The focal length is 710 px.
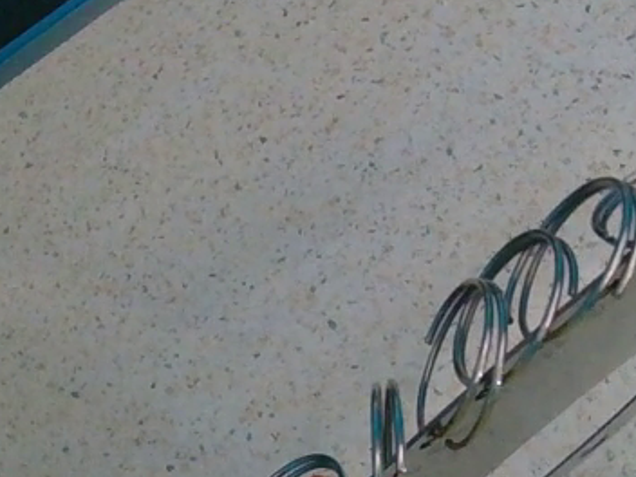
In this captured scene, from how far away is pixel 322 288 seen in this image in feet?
1.060

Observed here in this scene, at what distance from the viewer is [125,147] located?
39.5cm

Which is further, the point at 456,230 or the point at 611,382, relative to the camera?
the point at 456,230

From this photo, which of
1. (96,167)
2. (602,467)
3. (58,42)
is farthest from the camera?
(58,42)

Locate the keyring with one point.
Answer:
[539,286]

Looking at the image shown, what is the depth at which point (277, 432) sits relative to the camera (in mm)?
308

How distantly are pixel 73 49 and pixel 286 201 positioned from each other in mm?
184

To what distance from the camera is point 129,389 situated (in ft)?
1.126

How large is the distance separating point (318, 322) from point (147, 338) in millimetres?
90

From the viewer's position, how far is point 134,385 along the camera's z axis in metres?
0.342

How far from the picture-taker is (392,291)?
310 millimetres

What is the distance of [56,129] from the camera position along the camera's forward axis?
418 millimetres

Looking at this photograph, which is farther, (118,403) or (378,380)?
(118,403)

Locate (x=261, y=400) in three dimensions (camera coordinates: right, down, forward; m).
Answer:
(-0.025, 0.073, 0.316)

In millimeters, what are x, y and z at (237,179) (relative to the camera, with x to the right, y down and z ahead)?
(-40, -29, 361)

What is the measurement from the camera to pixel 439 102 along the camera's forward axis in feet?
1.093

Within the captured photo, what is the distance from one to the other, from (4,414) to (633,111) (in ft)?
1.104

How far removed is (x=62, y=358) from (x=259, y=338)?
0.110m
